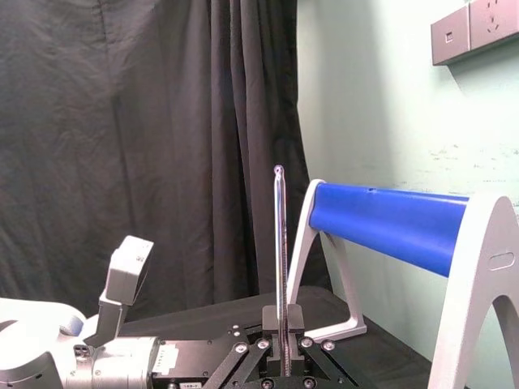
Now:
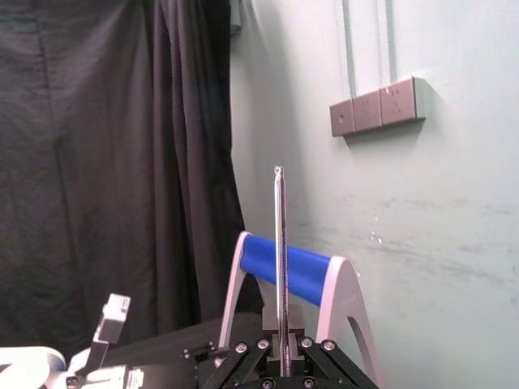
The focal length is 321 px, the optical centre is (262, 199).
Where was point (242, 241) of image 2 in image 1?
[313, 192]
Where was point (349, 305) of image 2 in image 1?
[501, 276]
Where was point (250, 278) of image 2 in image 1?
[316, 250]
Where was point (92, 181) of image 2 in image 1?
[149, 140]
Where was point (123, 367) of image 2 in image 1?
[151, 340]
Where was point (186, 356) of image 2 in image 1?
[236, 333]
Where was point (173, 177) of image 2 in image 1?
[232, 132]
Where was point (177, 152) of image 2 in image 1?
[235, 103]
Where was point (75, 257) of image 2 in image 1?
[134, 219]
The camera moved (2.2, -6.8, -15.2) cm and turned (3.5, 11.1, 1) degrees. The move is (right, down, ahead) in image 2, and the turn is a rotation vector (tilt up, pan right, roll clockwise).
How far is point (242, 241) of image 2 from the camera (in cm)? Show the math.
In image 1: (313, 192)
Lens distortion: small
Without the rotation = (313, 192) rotated by (-3.5, -11.1, -1) degrees = (250, 211)
Parallax in y = 211 - 241 = -30 px
Pixels from centre = 211 - 199 = 12 px
Depth = (focal length * move down - pixels from centre * move ahead) / parallax = (321 * (-6.8) - 12 * (-15.2)) / (-30) = (-2182.8 - (-182.4)) / (-30) = -2000.4 / (-30) = 66.7 cm
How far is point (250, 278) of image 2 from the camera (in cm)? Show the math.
In image 1: (316, 250)
Lens distortion: small
Without the rotation = (316, 250) rotated by (-3.5, -11.1, -1) degrees = (255, 269)
Parallax in y = 269 - 278 = -9 px, too small to triangulate
Estimated depth: about 129.0 cm
